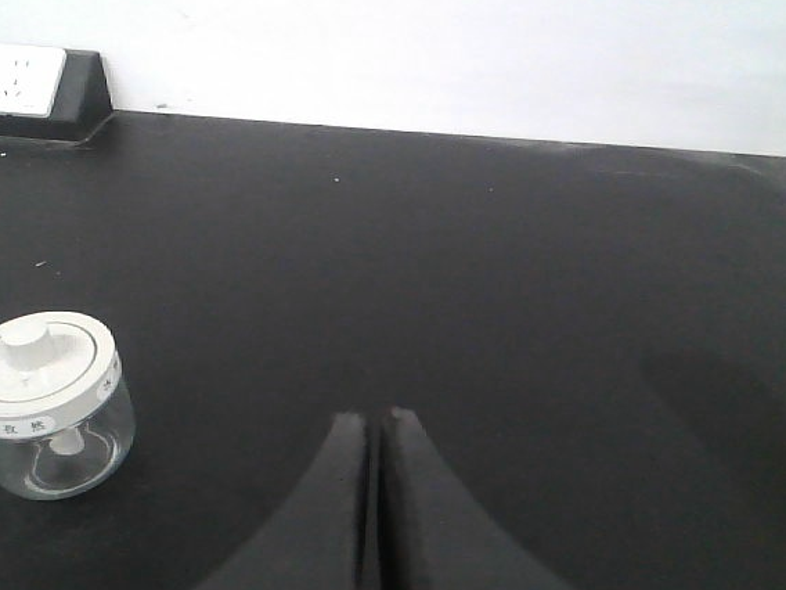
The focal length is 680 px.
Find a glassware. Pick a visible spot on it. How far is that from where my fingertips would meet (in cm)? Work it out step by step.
Where the fingertips would meet: pixel (371, 462), depth: about 12.0 cm
Glassware: pixel (42, 405), depth: about 33.6 cm
Ahead = object depth - fingertip depth = 33.6 - 12.0 = 21.6 cm
Right of the fingertips: about -16.1 cm
Down from the fingertips: about 2.5 cm
Distance = sqrt(ahead^2 + right^2 + down^2) = sqrt(21.6^2 + (-16.1)^2 + 2.5^2) = 27.1 cm
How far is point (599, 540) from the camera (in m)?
0.38
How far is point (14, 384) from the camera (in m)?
0.34
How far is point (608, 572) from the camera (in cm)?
36.5
